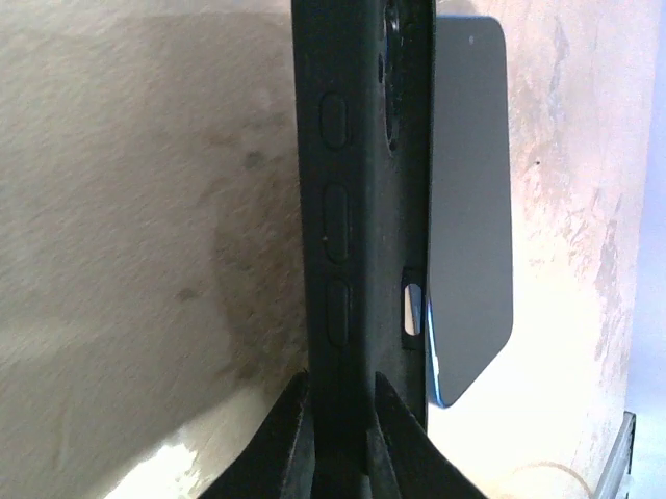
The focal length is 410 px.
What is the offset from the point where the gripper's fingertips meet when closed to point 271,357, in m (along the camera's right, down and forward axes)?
(-0.018, -0.006, 0.010)

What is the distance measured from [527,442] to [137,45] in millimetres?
309

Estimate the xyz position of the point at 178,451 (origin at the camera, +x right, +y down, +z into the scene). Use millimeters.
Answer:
(-35, 44, 89)

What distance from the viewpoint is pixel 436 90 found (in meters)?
0.13

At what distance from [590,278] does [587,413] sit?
15.1 centimetres

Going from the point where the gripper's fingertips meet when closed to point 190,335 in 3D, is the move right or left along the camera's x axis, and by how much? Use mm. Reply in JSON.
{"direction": "left", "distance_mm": 33}

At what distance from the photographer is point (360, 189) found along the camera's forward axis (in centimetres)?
6.6

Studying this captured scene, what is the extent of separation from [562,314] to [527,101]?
0.559 feet

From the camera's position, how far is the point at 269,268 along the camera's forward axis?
102 mm

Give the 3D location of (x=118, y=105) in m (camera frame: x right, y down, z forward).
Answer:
(-0.040, -0.027, 0.074)

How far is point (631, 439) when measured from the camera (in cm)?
66.9

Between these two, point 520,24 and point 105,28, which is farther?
point 520,24

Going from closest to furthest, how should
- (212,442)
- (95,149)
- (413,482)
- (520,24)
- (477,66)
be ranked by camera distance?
1. (413,482)
2. (95,149)
3. (212,442)
4. (477,66)
5. (520,24)

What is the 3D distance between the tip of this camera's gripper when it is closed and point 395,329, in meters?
0.04

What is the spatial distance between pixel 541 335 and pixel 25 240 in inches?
11.17

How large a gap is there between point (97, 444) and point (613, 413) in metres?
0.64

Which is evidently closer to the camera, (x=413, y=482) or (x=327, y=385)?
(x=413, y=482)

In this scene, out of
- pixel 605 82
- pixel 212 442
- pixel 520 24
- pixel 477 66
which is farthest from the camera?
pixel 605 82

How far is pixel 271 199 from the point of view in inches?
3.96

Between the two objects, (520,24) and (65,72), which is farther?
(520,24)

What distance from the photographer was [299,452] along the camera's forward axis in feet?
0.21

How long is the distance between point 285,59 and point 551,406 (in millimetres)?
319

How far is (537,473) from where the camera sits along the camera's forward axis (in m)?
0.30

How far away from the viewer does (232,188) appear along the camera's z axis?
9.2 centimetres

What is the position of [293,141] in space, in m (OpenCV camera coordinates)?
(-0.010, -0.028, 0.104)

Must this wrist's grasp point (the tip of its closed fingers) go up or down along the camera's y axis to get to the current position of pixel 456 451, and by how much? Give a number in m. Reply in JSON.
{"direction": "down", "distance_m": 0.062}

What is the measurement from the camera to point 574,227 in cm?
30.2
